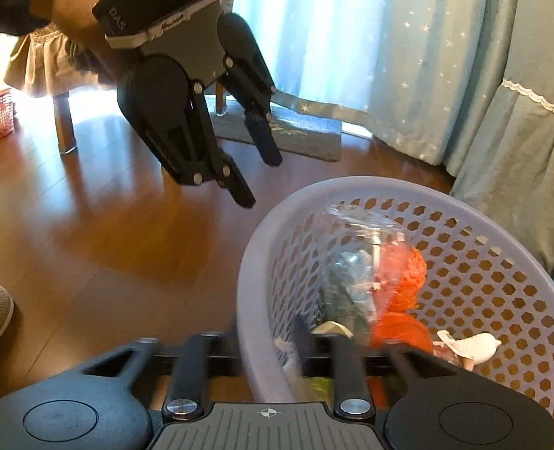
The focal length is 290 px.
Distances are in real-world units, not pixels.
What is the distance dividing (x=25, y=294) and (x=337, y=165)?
77.5 centimetres

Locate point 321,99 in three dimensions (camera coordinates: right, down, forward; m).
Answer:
(0.159, -0.450, 0.979)

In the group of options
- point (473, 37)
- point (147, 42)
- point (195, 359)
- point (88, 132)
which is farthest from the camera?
point (88, 132)

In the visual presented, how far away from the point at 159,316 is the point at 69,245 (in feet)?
0.805

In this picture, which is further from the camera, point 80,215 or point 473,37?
point 473,37

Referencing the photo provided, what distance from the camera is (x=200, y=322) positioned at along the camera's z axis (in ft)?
1.154

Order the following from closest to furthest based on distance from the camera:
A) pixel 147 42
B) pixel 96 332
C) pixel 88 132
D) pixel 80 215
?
pixel 147 42
pixel 96 332
pixel 80 215
pixel 88 132

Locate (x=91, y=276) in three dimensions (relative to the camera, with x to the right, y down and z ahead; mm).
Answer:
(-288, 73, 385)

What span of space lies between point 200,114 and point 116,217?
0.438m

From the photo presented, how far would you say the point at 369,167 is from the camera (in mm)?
802

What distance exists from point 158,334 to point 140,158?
512 millimetres

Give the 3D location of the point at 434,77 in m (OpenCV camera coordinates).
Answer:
(0.481, -0.464, 0.730)

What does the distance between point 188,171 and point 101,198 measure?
0.501 m

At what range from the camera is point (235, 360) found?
0.248ft

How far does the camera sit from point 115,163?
656 mm

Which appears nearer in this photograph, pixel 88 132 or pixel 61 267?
pixel 61 267

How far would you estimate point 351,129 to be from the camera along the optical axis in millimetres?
1041

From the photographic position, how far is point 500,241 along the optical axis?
0.152 m

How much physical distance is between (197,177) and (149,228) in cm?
37.1

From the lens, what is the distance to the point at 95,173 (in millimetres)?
615

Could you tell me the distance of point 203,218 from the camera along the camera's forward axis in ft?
1.731

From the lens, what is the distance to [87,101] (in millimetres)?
1052

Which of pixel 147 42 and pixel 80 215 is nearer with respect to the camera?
pixel 147 42
